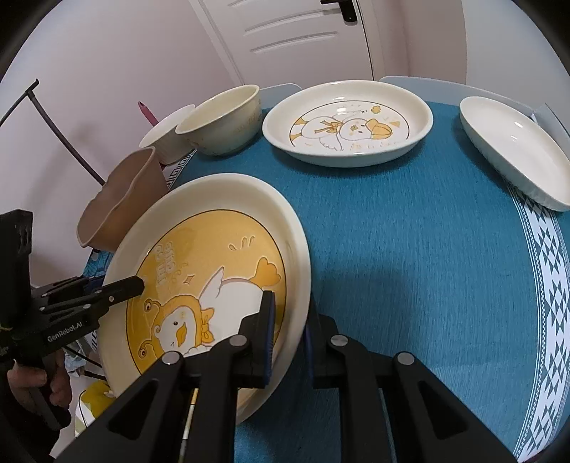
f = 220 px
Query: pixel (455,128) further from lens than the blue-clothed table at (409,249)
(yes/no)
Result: yes
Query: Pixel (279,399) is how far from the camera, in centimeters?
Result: 10.5 centimeters
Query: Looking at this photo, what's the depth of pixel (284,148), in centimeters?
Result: 17.9 centimeters
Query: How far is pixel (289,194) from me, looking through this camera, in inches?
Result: 7.3 inches
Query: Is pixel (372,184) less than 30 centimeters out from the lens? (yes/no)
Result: yes
